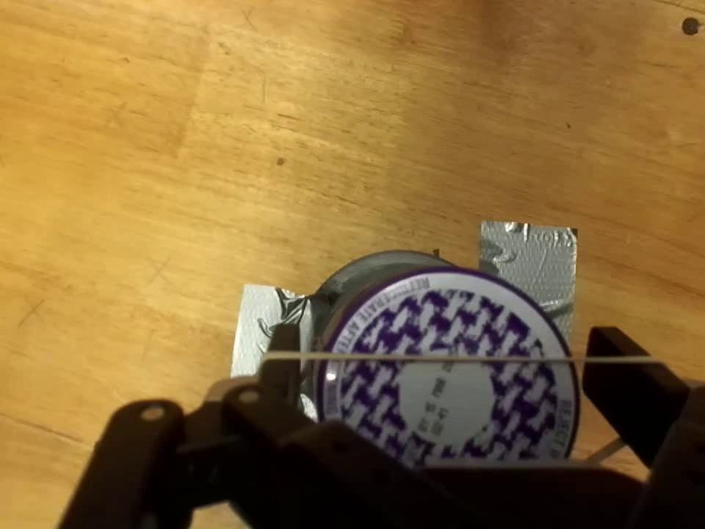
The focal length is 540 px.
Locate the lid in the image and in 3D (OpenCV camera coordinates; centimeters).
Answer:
[447,397], at (2.4, 3.3, 13.5)

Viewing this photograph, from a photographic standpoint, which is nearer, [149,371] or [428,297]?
[428,297]

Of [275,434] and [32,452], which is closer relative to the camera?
[275,434]

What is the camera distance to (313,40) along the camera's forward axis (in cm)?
28.1

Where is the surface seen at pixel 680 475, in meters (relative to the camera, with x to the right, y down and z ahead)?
(0.050, 0.032, 0.083)

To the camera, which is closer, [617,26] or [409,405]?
[409,405]

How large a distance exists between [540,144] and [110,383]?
0.248 m

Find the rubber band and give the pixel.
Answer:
(458, 359)

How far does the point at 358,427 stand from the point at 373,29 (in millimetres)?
220

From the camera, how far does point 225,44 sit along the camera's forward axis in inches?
11.04

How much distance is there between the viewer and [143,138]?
277 mm

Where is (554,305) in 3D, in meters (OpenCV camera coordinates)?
(0.101, 0.020, 0.270)

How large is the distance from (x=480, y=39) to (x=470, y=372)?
0.208 meters

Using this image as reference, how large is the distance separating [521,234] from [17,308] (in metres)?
0.257

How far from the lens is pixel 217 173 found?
0.275 meters

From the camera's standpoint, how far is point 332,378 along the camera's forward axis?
13.5cm

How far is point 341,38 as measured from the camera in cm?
28.1

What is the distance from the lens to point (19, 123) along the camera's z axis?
0.277m

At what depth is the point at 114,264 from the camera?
10.68 inches
